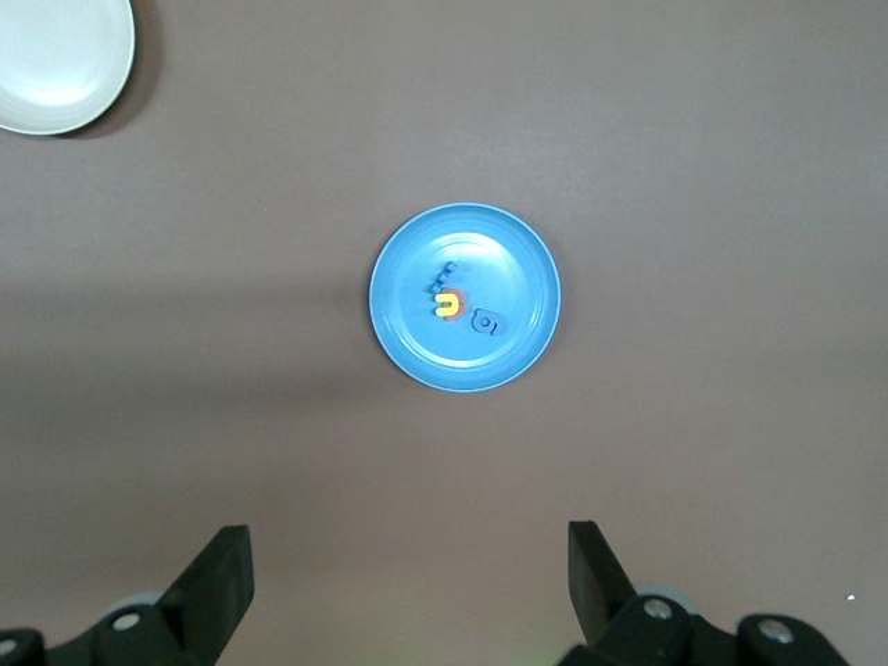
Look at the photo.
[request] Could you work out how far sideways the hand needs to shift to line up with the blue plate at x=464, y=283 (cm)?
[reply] 3.3 cm to the right
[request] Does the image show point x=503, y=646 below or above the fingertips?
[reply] Below
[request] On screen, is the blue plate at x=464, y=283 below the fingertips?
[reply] No
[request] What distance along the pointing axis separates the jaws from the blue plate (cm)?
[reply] 41.7 cm
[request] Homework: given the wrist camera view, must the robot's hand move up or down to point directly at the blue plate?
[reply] Up
